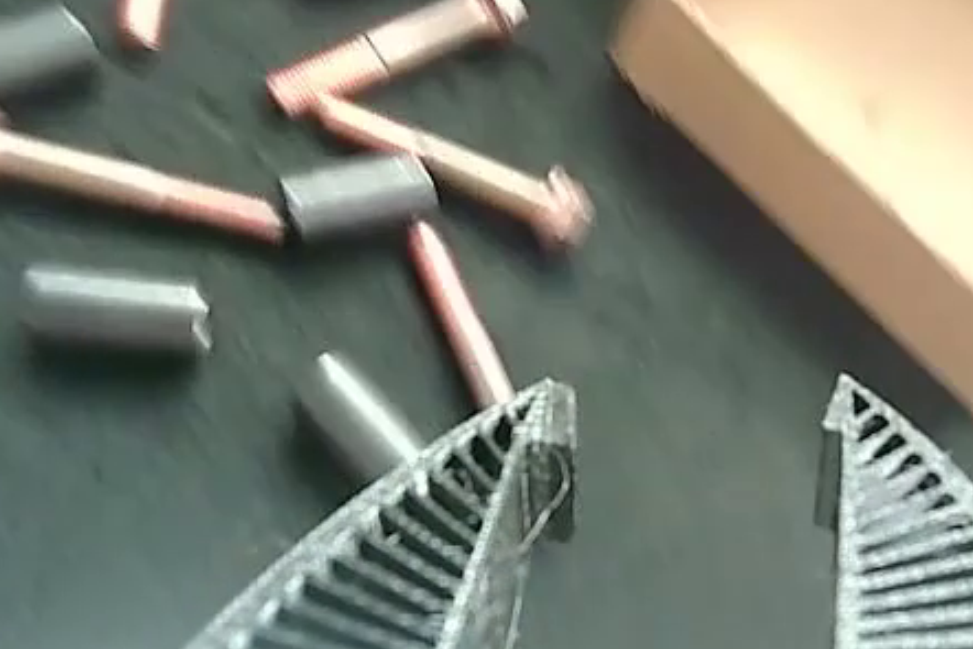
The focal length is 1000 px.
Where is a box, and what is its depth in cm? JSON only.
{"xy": [947, 108], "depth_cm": 34.3}
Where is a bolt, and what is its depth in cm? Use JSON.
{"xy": [456, 313], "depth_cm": 24.4}
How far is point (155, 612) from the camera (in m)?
0.201
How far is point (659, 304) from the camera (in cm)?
27.4
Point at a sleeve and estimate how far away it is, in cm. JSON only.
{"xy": [353, 410], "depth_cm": 22.1}
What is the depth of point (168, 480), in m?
0.214
